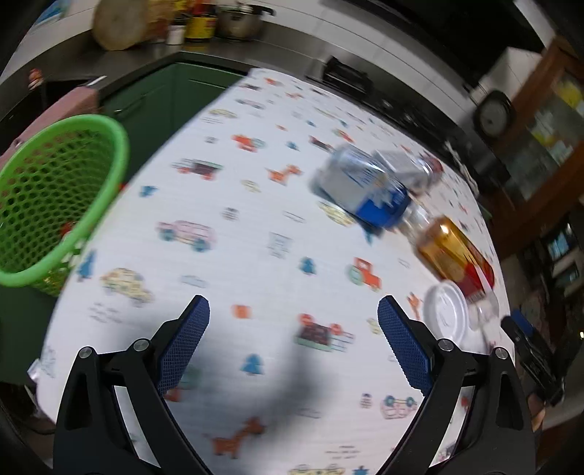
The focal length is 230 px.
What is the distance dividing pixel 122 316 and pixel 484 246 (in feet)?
2.299

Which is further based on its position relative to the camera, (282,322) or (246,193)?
(246,193)

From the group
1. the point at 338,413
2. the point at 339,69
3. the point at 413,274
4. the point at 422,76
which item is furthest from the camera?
the point at 422,76

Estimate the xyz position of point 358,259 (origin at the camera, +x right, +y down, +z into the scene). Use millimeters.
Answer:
(73, 27, 247)

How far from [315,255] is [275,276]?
51 millimetres

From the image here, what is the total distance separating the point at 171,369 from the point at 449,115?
1.514 meters

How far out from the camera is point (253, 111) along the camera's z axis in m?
0.340

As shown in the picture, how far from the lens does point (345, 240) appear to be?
10.06 inches

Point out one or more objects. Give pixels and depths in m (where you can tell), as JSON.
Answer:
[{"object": "blue can", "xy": [365, 193], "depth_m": 0.252}, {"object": "green basket", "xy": [54, 190]}]

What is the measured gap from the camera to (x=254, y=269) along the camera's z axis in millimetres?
198

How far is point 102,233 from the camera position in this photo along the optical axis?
0.154m

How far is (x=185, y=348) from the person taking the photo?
81 mm

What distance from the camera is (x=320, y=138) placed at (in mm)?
360

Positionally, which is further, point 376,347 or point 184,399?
point 376,347

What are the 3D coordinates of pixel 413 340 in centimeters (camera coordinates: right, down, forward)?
(4.8, 4.2, 7.4)

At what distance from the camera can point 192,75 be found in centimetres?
56.1

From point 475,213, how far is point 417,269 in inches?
17.86

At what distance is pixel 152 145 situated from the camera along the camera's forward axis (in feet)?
2.131
